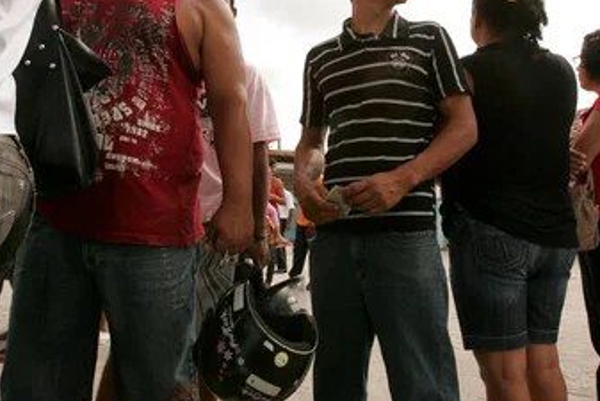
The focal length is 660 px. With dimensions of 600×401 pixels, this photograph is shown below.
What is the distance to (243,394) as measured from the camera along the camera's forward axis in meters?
1.77

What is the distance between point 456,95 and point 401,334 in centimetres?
79

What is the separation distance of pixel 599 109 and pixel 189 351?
1.96 m

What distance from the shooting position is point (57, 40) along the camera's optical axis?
1502mm

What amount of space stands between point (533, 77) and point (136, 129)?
140 cm

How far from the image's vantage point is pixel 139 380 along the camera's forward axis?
1.86m

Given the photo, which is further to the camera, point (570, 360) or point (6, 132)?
point (570, 360)

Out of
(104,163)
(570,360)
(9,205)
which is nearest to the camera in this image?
(9,205)

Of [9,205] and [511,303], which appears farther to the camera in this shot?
[511,303]

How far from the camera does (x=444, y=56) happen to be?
217cm

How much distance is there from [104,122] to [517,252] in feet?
4.58

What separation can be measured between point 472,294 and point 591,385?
2199 millimetres

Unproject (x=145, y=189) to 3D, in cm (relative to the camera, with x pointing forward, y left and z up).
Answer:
(187, 44, 3)

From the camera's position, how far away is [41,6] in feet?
4.93

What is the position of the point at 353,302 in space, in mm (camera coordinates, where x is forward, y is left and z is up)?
(2154, -173, -324)

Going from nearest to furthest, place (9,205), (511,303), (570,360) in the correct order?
(9,205) < (511,303) < (570,360)

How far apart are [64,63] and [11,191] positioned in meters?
0.42

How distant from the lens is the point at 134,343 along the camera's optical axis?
72.9 inches

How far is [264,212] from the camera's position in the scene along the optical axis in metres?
2.34

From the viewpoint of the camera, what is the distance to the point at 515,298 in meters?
2.23

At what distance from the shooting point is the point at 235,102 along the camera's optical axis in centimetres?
193

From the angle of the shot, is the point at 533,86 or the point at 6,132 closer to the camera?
the point at 6,132

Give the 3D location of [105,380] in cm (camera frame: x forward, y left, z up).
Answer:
(267, 76, -70)
